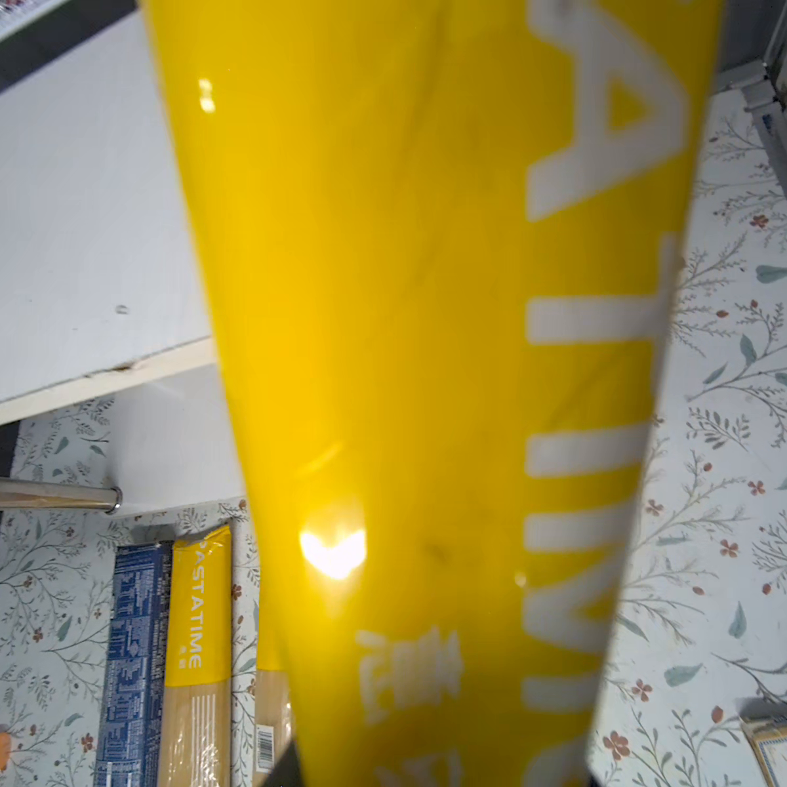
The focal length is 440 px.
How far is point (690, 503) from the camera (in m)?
0.393
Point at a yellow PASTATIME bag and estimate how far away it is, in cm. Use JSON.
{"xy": [197, 673], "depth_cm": 47.6}
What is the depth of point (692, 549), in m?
0.383
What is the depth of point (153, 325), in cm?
16.6
